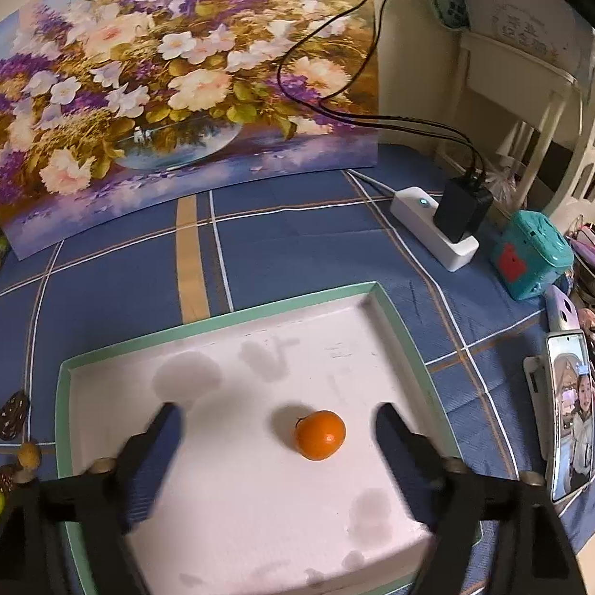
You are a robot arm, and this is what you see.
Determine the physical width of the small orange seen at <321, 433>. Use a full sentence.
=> The breadth of the small orange seen at <321, 433> is about 3.4 centimeters.
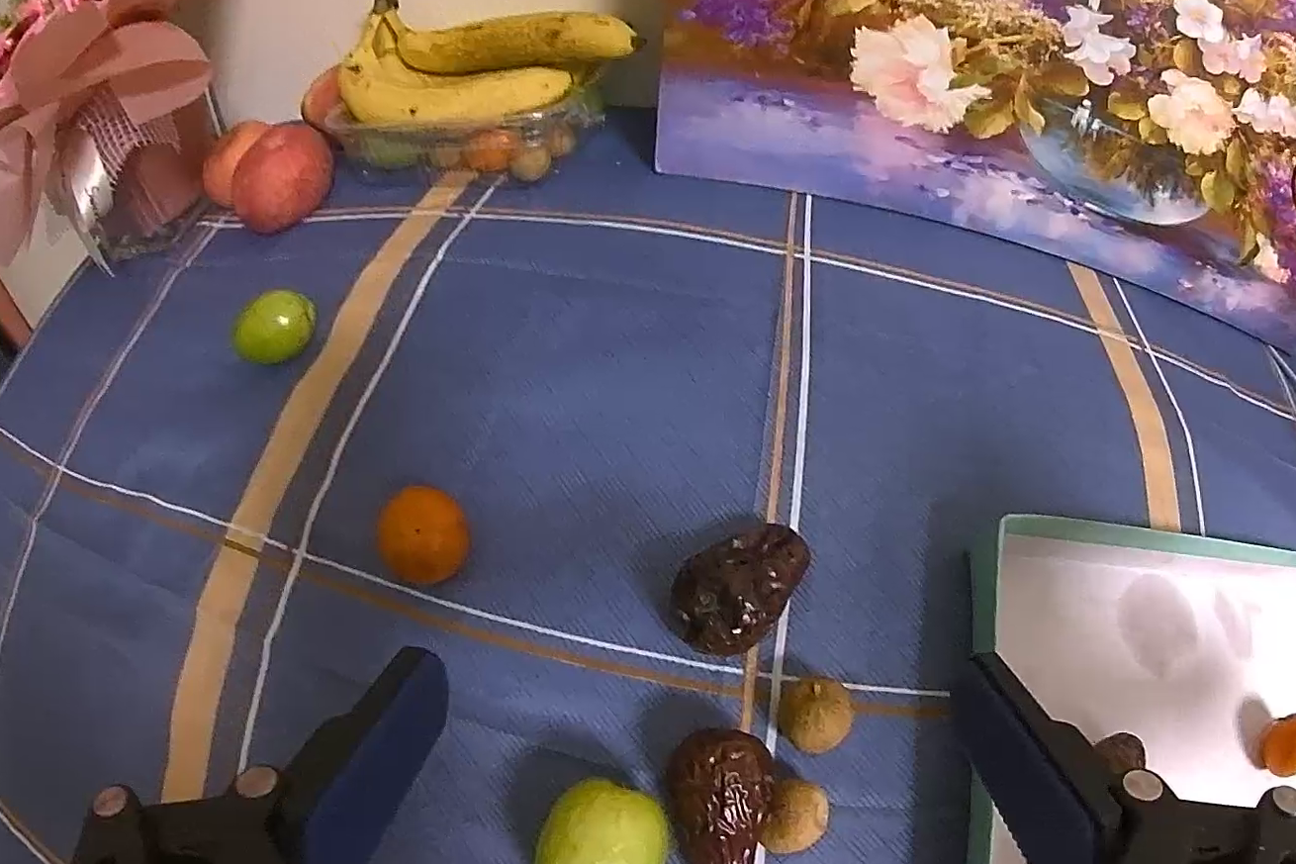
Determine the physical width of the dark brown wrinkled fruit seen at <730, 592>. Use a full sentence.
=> The breadth of the dark brown wrinkled fruit seen at <730, 592> is about 3.5 centimeters.
